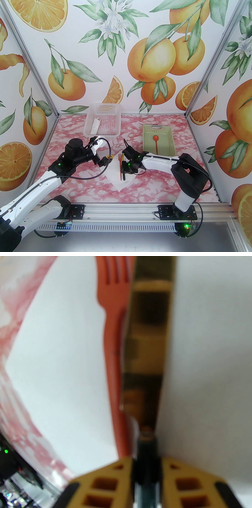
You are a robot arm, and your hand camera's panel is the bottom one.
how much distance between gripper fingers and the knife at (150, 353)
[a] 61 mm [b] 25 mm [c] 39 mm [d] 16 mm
a
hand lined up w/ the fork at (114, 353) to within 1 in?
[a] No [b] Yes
a
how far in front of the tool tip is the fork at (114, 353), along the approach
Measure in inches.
0.6 in
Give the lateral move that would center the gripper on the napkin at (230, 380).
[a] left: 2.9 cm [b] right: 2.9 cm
b
